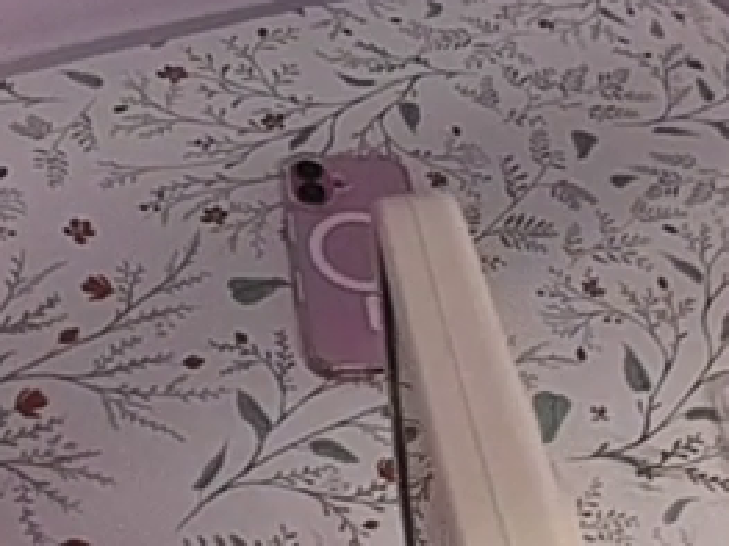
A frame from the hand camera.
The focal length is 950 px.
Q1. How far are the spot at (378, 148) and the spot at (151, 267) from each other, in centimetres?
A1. 16.9 centimetres

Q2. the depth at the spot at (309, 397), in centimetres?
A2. 44.6 centimetres

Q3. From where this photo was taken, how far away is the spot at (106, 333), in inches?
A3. 17.6 inches

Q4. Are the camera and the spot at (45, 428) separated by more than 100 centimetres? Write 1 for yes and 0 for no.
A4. 0

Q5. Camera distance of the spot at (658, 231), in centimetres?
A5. 56.8 centimetres

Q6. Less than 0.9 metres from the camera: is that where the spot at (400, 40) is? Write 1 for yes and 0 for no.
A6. 1

